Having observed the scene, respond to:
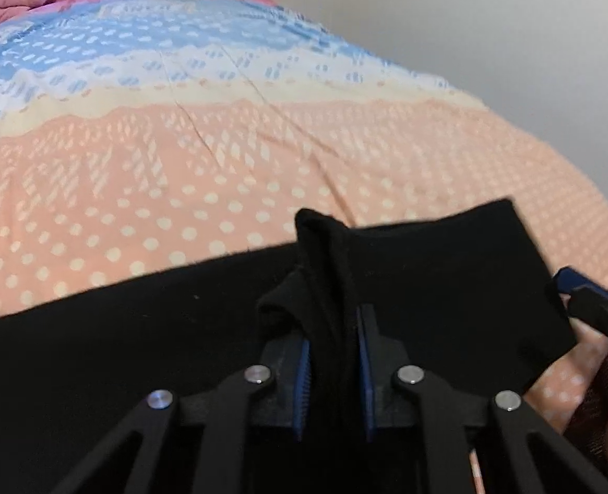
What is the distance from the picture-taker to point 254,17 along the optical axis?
2.316 ft

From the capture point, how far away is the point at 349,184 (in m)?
0.254

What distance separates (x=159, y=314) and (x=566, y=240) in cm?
34.9

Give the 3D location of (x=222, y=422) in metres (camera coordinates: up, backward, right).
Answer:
(-0.040, -0.064, -0.019)

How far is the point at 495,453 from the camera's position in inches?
1.98

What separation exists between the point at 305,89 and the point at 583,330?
0.431 meters

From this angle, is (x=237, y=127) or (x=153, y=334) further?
(x=237, y=127)

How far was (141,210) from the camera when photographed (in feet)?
0.642

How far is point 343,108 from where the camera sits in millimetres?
377

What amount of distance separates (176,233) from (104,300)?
7.0 centimetres

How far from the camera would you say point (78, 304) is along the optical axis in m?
0.122

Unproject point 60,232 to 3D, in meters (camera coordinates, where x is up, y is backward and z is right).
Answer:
(0.007, -0.167, -0.163)

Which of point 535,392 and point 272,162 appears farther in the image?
point 272,162

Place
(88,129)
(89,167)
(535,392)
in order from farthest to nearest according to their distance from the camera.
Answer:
(88,129), (89,167), (535,392)

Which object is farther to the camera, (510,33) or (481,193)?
(510,33)

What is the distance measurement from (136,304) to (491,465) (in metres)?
0.142

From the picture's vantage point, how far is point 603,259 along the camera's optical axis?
0.779ft

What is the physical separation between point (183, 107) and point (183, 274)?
0.238m

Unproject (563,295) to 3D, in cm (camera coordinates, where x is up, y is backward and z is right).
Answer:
(-3.6, -16.3, 17.5)

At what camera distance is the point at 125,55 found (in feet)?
1.250

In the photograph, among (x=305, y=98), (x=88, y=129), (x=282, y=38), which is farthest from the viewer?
(x=282, y=38)

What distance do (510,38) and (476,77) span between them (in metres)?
0.243

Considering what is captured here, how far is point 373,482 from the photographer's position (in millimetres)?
97
